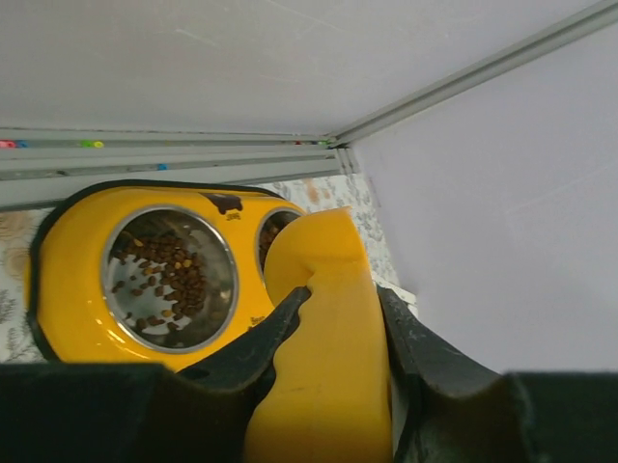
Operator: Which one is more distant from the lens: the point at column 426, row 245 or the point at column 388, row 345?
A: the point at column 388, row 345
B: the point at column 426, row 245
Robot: B
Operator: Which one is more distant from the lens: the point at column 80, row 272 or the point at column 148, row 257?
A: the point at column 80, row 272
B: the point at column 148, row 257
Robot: B
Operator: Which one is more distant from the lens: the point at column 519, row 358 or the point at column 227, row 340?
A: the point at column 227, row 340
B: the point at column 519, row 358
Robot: B
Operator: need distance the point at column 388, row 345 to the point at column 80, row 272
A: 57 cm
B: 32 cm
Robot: B
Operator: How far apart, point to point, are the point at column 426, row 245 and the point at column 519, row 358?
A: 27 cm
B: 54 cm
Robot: A
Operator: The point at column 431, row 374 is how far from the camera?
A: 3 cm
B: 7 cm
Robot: B
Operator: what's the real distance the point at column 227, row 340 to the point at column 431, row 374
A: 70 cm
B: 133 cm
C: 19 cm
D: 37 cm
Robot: D
